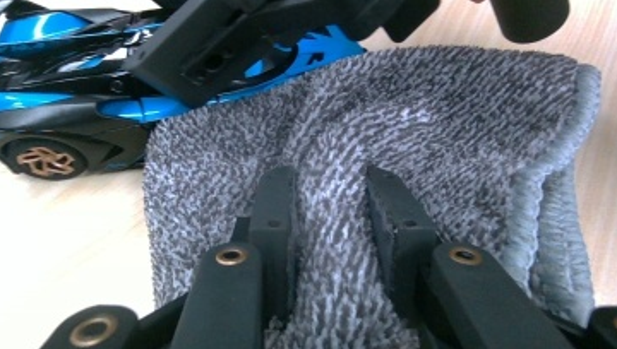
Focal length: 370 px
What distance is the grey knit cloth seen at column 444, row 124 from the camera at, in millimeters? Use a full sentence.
In this image, the depth of the grey knit cloth seen at column 444, row 124 is roughly 98 millimeters.
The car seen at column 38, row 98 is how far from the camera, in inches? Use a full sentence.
From the viewpoint of this photo, the car seen at column 38, row 98 is 5 inches away.
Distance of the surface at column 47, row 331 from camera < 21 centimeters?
Yes
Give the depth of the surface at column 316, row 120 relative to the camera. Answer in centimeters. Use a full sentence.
From where the picture was taken, the surface at column 316, row 120 is about 10 centimeters away.
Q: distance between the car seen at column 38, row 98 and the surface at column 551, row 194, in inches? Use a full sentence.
Taking depth into account, the car seen at column 38, row 98 and the surface at column 551, row 194 are 6 inches apart.
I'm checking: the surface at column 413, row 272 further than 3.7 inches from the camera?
No
